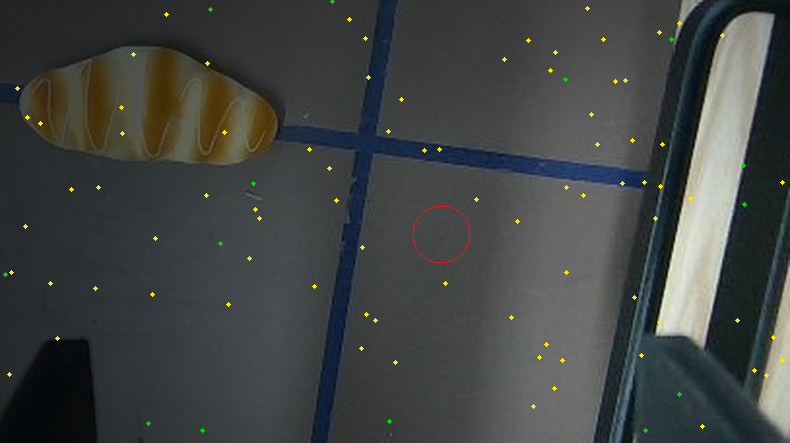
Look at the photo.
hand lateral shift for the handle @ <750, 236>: 12.1 centimeters right.
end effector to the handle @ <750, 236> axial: 11.4 centimeters.
